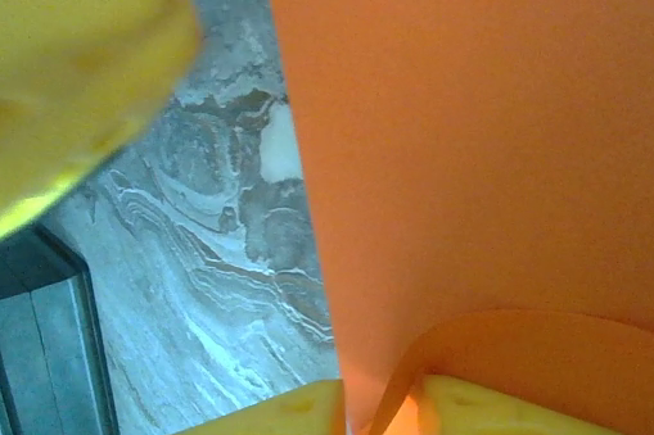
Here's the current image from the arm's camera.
How far must the arm move sideways so the gripper is aligned with the orange sheet at <541, 91>? Answer: 2 centimetres to the right
How big a vertical shift, in the gripper's frame, aims the gripper at the orange sheet at <541, 91>? Answer: 6 centimetres up
how far away is the orange sheet at <541, 91> from the camera in this shot Answer: 6 centimetres
